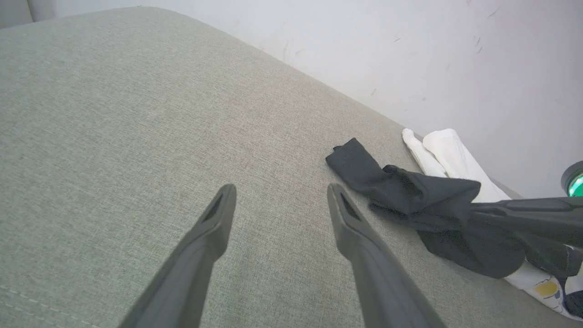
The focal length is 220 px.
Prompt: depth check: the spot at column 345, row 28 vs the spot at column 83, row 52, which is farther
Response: The spot at column 345, row 28.

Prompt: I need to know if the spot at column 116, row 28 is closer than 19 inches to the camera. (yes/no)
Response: Yes.

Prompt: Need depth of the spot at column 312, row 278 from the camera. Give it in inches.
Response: 6.7 inches.

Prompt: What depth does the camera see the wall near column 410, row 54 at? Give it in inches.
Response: 21.1 inches.

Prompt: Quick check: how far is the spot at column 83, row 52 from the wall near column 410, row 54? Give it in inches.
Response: 24.1 inches.

